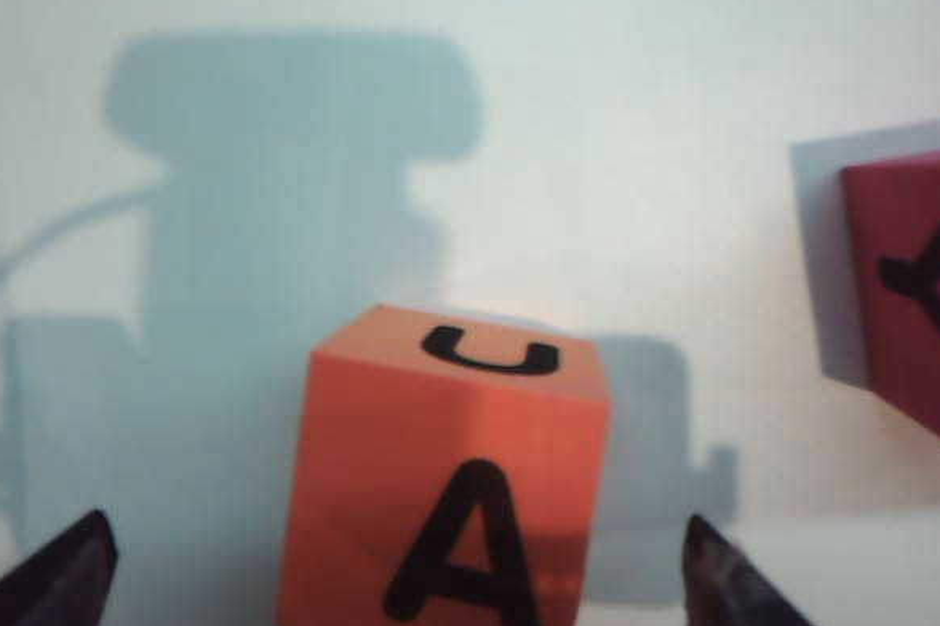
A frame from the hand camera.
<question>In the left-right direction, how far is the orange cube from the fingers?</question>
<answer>0.6 cm right</answer>
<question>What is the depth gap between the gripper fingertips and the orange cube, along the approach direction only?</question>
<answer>approximately 2.5 cm</answer>
